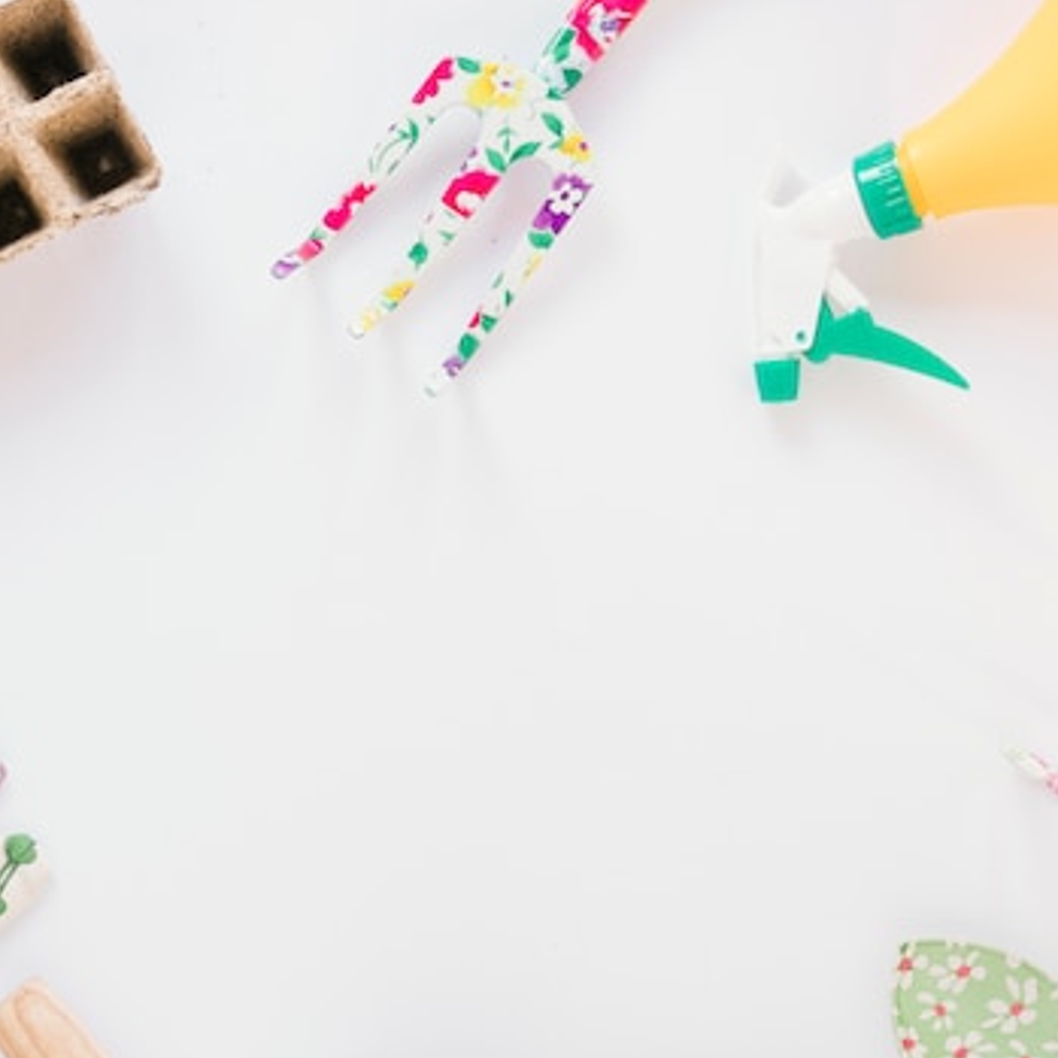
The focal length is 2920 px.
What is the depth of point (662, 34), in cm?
104.6
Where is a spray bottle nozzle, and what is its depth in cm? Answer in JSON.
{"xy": [820, 286], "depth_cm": 102.6}
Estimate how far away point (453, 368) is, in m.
1.05
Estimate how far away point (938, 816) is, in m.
1.07
